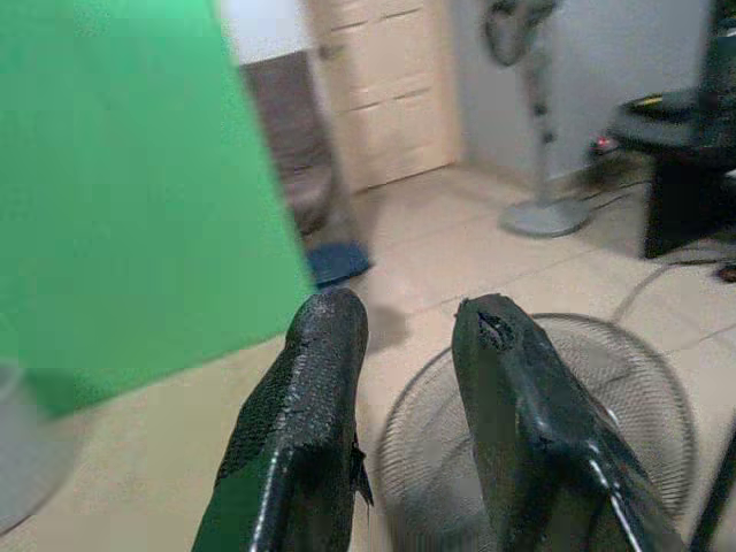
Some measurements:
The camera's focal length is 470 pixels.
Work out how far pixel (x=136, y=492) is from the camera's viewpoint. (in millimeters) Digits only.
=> 313
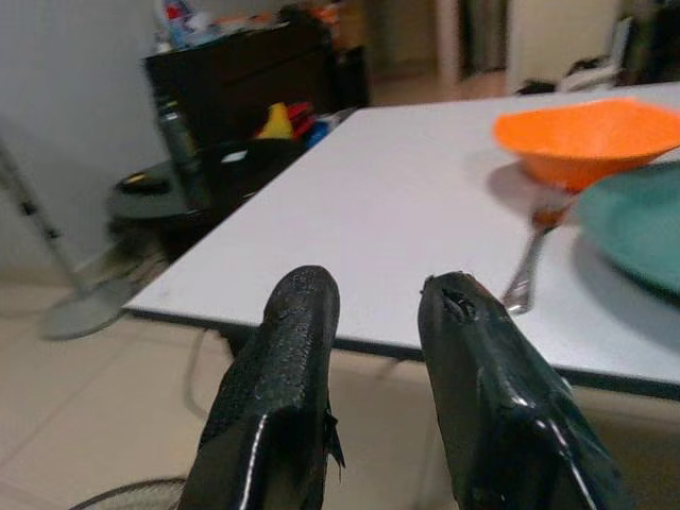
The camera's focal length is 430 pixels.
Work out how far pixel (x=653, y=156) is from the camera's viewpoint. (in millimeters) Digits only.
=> 374
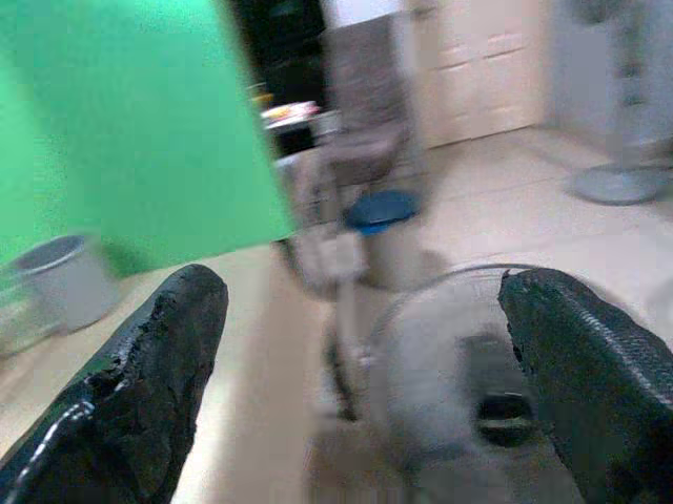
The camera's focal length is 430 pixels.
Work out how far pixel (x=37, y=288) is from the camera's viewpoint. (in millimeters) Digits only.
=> 447
